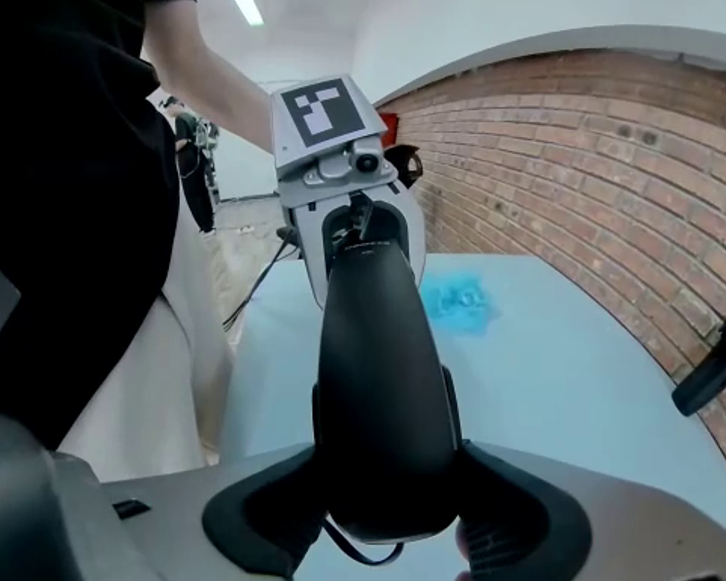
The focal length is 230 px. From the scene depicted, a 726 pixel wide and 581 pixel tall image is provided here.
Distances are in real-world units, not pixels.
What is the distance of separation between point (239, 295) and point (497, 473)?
2008 mm

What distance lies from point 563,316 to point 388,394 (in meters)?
0.50

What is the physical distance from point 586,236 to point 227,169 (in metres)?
4.99

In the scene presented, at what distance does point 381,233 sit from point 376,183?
0.06 metres

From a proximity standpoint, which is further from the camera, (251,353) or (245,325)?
(245,325)

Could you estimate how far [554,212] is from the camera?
55.2 cm

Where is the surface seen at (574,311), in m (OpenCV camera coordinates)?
(0.473, 0.030, 0.388)

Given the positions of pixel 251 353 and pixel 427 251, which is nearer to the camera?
pixel 251 353

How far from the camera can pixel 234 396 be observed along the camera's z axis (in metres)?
0.24

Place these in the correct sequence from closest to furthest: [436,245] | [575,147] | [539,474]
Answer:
[539,474], [575,147], [436,245]

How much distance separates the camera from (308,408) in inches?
9.14

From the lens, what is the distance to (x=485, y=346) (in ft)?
1.00

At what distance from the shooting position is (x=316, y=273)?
0.19 metres

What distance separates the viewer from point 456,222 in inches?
43.19

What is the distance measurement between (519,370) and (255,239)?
287.3 cm

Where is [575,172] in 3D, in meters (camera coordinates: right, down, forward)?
(0.576, -0.364, 0.462)

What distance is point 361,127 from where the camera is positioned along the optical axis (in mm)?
169

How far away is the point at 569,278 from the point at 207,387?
0.84m

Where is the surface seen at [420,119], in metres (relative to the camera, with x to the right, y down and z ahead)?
(0.356, -1.198, 1.411)

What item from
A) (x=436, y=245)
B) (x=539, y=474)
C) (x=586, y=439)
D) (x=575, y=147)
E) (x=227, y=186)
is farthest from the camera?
(x=227, y=186)

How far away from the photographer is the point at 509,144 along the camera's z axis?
0.70m

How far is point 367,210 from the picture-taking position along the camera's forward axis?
0.22 metres

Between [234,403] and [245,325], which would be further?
[245,325]
